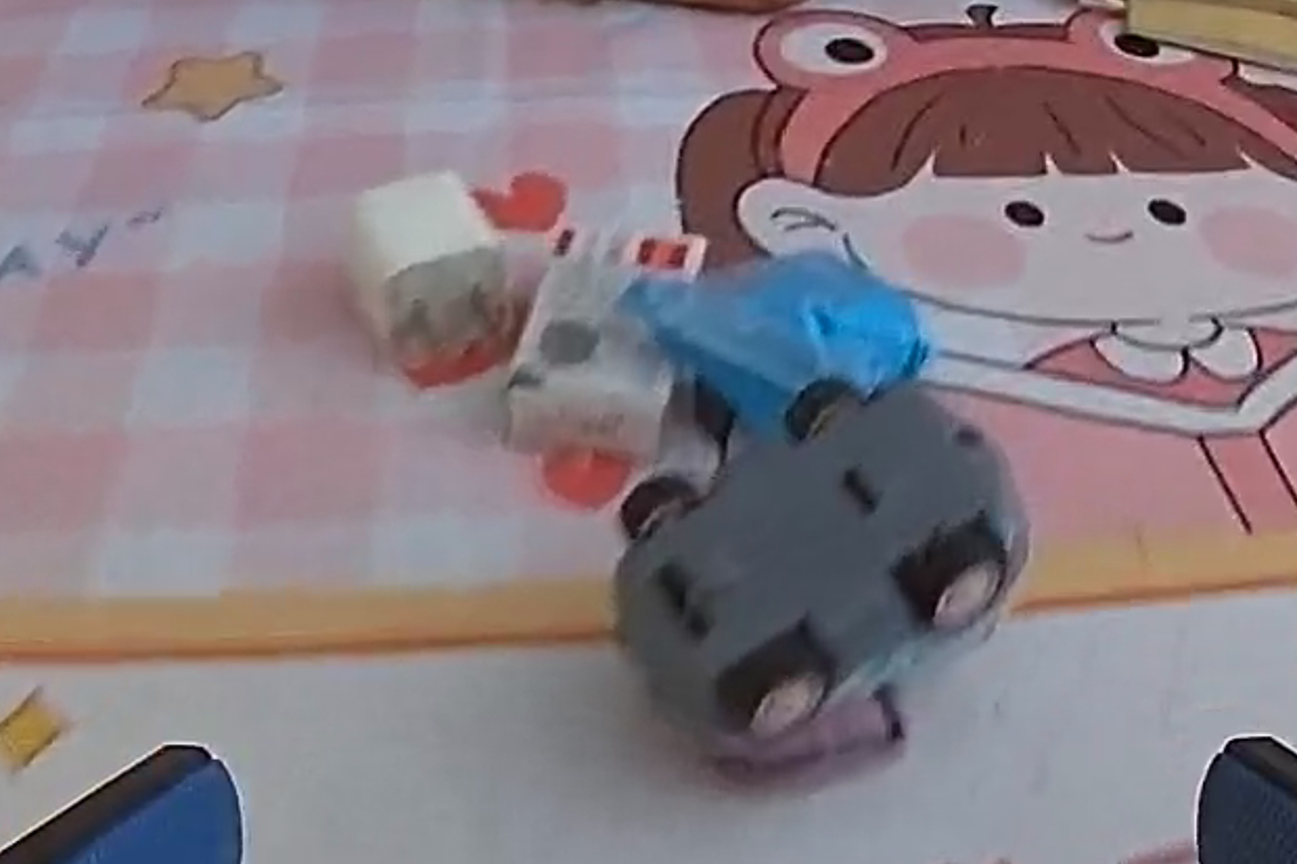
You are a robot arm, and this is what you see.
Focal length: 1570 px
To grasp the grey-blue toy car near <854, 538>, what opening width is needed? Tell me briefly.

2.4 inches, roughly.

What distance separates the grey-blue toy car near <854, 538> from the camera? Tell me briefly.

8.7 inches from the camera.

